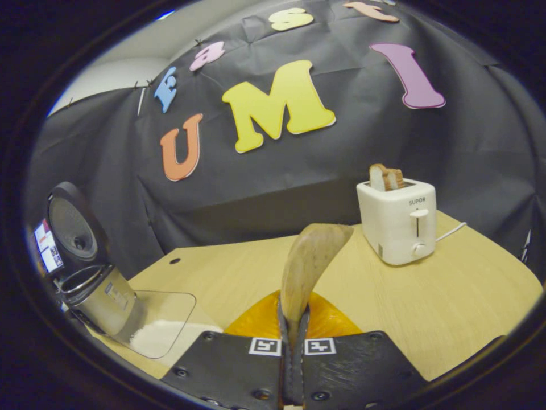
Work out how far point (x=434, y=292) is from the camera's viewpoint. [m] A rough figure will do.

0.18 m.

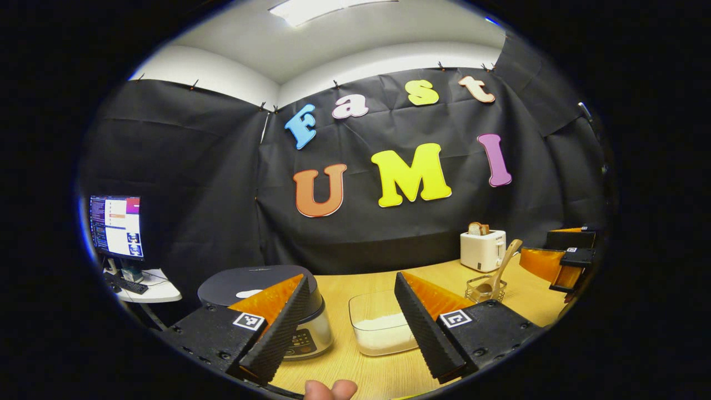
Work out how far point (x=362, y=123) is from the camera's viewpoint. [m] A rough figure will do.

0.82 m.

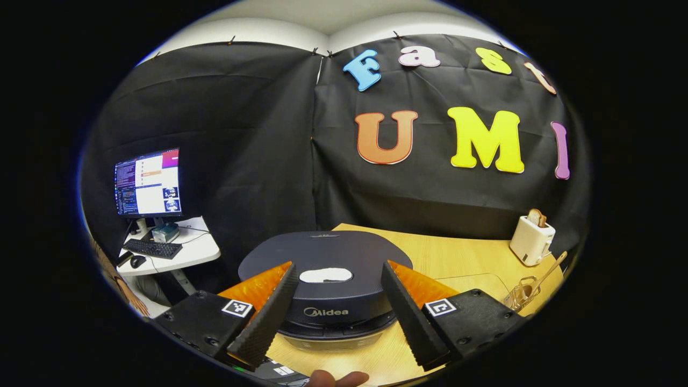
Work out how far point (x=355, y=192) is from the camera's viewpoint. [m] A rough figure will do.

0.79 m.

